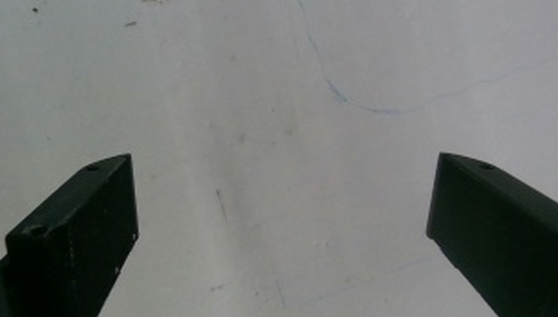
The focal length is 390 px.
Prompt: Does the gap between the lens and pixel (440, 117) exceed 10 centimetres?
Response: Yes

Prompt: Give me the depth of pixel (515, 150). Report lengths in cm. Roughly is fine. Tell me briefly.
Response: Somewhere near 20 centimetres.

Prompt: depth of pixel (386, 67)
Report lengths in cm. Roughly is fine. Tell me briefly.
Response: Roughly 19 centimetres.

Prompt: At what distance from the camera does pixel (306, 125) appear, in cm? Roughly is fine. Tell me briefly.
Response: The camera is 18 centimetres from pixel (306, 125).

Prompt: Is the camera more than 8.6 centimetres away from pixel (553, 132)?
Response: Yes

